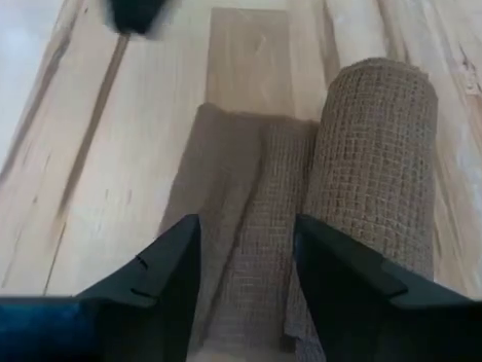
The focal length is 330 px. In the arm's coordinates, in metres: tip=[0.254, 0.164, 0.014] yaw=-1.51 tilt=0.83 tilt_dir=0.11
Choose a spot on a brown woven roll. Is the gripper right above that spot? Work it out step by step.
Brown woven roll: pixel (375, 146)
Going straight down, the gripper lands at: (248, 248)
Error right in the picture ≈ 0.043 m
Error up in the picture ≈ 0.026 m
Picture right, in the arm's axes = (cos(yaw), sin(yaw)) = (cos(-1.51), sin(-1.51)) = (0.061, -0.998)
Picture up, in the arm's axes = (-sin(yaw), cos(yaw)) = (0.998, 0.061)
Move = error right × picture right + error up × picture up = 0.043 × (0.061, -0.998) + 0.026 × (0.998, 0.061) = (0.029, -0.041) m
New position = tip + move = (0.254, 0.164) + (0.029, -0.041) = (0.283, 0.123) m
Length of the move = √(0.029² + (-0.041)²) = 0.050 m
Lined up (within 0.02 m)? 0.050 ≥ 0.02, so no
